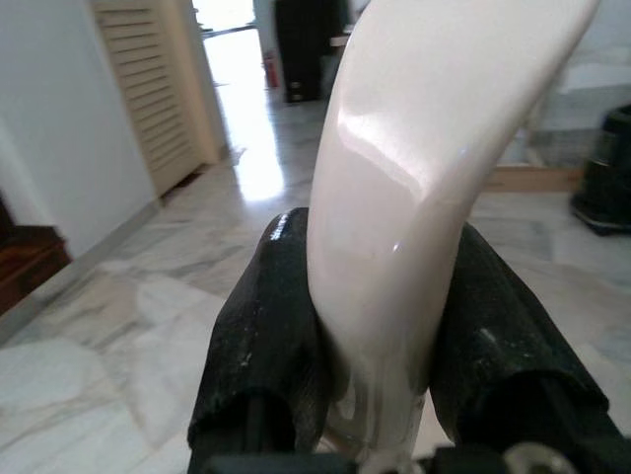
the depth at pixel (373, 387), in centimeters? 6.6
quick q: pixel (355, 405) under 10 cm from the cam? yes
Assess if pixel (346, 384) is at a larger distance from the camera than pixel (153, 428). no
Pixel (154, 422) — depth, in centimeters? 97.6
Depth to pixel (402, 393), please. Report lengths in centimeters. 6.9
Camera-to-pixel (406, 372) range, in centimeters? 6.5
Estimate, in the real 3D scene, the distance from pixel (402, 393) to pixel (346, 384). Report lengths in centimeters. 1.0
